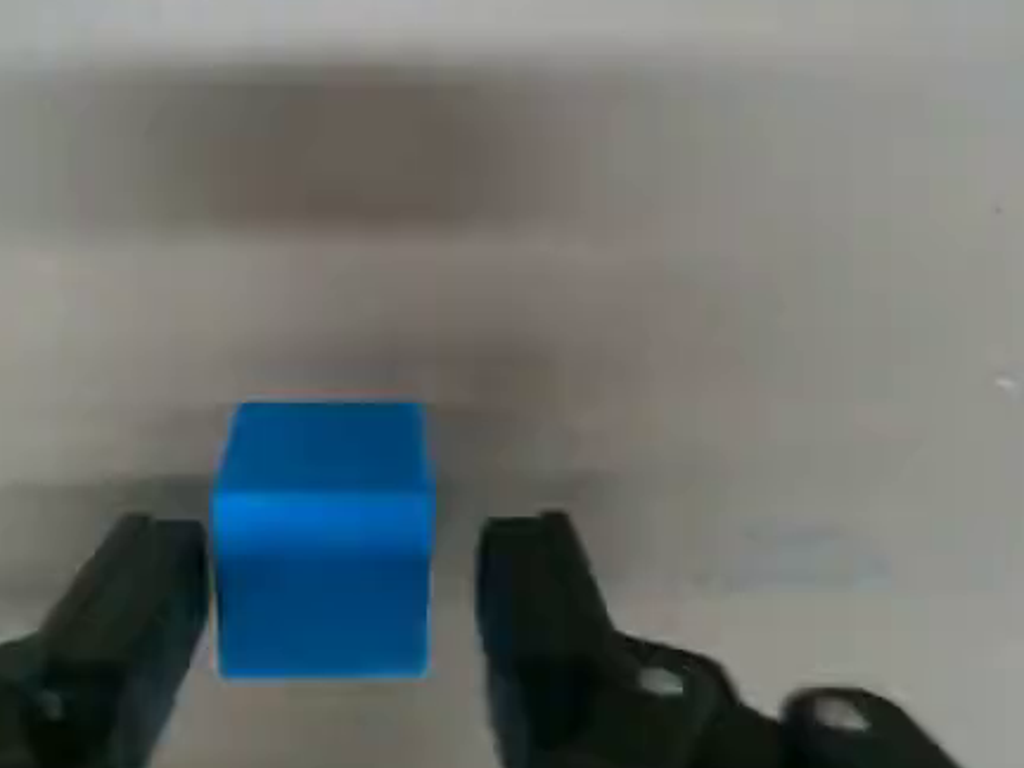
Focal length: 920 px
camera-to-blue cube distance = 14.0cm.
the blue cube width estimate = 3.4cm.
